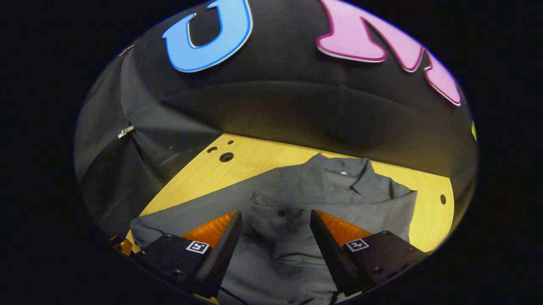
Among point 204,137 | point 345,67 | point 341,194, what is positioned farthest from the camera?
point 204,137

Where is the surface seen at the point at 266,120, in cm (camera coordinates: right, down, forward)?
(-1.9, -12.4, 41.0)

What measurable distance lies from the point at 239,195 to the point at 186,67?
0.433 meters

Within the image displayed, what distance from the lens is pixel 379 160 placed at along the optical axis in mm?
358

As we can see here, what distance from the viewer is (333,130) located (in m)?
0.339

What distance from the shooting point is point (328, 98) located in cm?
25.2

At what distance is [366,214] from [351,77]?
0.327 metres

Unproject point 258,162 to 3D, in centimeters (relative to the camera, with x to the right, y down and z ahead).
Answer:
(-4.5, 2.5, 43.3)

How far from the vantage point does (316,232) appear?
0.109 metres

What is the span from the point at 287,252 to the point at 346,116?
35.2cm

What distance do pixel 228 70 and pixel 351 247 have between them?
1.289ft

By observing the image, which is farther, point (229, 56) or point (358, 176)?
point (358, 176)

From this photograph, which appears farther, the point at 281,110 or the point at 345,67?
the point at 281,110

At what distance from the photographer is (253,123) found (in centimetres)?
44.9

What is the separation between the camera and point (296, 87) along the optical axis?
0.258 meters

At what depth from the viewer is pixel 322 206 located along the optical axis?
26.9cm

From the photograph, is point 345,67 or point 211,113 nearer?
point 345,67

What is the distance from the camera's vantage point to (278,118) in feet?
1.237

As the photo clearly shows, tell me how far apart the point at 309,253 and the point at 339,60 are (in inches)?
15.72

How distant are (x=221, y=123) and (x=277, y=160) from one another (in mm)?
310

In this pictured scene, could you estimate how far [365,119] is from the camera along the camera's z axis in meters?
0.256

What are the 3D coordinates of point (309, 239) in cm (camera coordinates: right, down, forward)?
(7.2, 18.2, 20.6)

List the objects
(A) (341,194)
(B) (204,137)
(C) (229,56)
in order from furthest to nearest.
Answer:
(B) (204,137) → (A) (341,194) → (C) (229,56)
